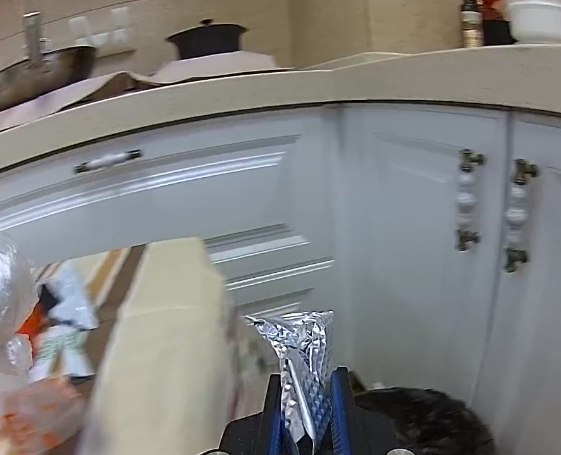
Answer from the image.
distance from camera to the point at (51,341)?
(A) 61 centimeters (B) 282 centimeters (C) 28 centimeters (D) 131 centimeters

(C) 28 centimeters

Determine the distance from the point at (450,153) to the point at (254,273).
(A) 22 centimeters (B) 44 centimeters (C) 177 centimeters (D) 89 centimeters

(B) 44 centimeters

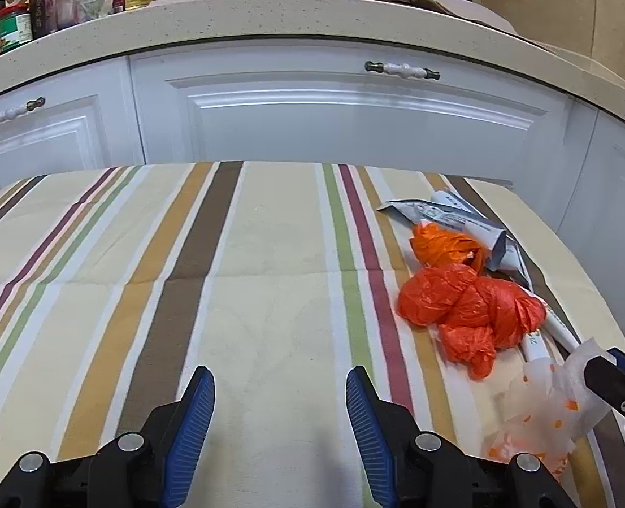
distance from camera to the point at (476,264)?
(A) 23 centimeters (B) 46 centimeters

(A) 23 centimeters

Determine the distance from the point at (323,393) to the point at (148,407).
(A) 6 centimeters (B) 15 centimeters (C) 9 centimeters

(C) 9 centimeters

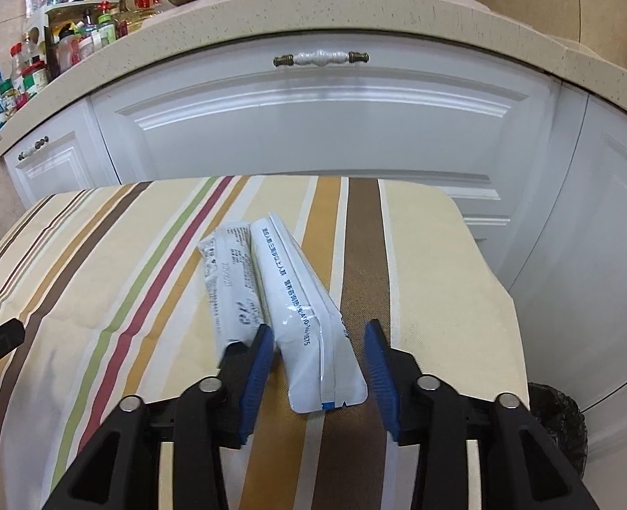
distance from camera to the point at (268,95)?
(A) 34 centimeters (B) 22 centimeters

(A) 34 centimeters

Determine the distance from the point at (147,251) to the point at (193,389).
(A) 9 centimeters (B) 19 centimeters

(B) 19 centimeters

